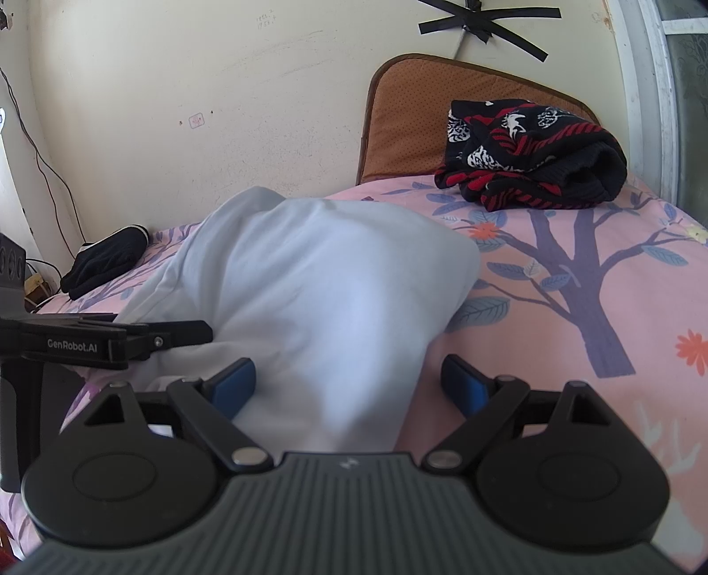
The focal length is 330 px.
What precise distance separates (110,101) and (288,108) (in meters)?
0.44

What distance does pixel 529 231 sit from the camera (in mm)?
209

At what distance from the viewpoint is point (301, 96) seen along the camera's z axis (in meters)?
0.41

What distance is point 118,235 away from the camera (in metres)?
0.56

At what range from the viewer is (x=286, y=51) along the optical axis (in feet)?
1.25

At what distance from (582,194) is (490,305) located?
13.8 centimetres

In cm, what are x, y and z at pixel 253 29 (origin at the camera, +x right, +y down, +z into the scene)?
(-14.9, -39.3, 36.9)

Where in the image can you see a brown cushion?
(407, 115)

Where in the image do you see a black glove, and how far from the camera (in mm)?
(106, 261), 460 mm

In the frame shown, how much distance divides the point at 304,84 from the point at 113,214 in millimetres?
555

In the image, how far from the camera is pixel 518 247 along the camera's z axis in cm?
19.9

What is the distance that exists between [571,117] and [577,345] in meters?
0.21

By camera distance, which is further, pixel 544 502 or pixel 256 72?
pixel 256 72

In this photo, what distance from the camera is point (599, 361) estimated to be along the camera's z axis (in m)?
0.11

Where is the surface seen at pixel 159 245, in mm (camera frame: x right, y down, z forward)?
(-394, -87, 588)

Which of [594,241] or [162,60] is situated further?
[162,60]

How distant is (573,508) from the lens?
0.120ft

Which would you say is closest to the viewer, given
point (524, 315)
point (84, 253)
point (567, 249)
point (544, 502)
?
point (544, 502)

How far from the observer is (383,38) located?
0.35 m
